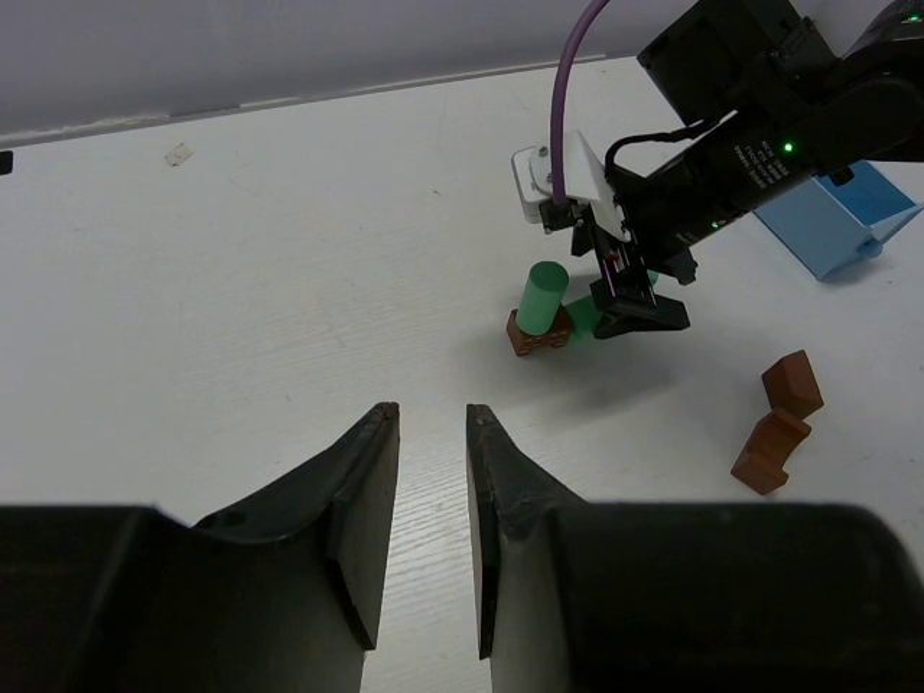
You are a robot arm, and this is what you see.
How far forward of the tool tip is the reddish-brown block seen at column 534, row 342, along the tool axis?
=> 21.9 cm
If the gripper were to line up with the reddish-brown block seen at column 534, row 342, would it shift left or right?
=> right
